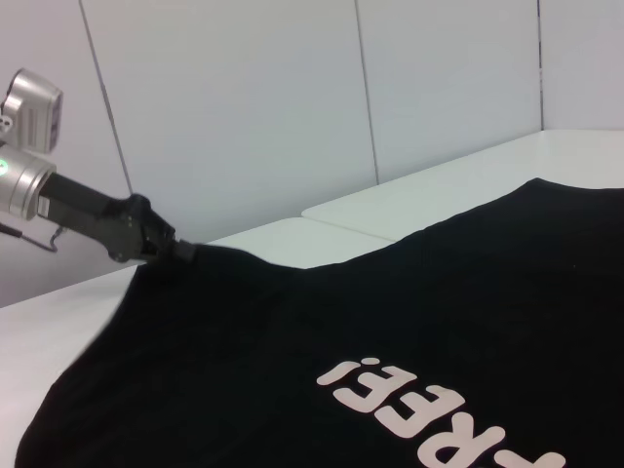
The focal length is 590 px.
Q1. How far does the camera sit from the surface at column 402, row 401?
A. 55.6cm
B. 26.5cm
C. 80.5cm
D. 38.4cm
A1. D

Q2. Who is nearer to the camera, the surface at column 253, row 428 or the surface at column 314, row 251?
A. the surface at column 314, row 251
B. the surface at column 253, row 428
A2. B

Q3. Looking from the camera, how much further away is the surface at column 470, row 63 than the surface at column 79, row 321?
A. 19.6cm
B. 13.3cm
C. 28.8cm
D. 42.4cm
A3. D

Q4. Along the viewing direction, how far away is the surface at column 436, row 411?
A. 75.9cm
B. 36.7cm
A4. B

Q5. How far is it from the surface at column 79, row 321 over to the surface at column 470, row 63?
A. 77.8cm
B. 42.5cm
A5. A

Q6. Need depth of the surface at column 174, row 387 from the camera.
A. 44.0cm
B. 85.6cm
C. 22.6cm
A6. A

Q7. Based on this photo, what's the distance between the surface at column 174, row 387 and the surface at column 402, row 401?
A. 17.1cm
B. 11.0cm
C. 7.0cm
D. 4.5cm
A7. A

